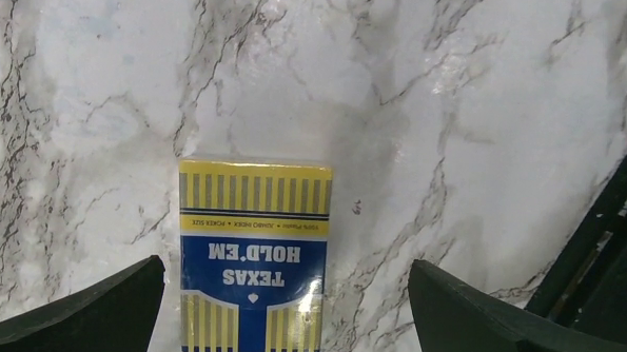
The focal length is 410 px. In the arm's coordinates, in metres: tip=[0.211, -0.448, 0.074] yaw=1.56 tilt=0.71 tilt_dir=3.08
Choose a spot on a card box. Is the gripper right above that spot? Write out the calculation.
Card box: at (255, 259)
Spot straight below the gripper: (285, 248)
Offset right in the image: about -0.013 m
Offset up in the image: about -0.005 m
Image right, in the arm's axes = (cos(yaw), sin(yaw)) = (cos(1.56), sin(1.56)) = (0.011, 1.000)
Image up, in the arm's axes = (-sin(yaw), cos(yaw)) = (-1.000, 0.011)
Move = offset right * image right + offset up * image up = -0.013 * (0.011, 1.000) + (-0.005) * (-1.000, 0.011) = (0.005, -0.013) m
Target = tip + move = (0.211, -0.448) + (0.005, -0.013) = (0.216, -0.461) m
Distance to move = sqrt(0.005^2 + (-0.013)^2) = 0.014 m
Lined up (within 0.02 m)? 0.014 < 0.02, so yes
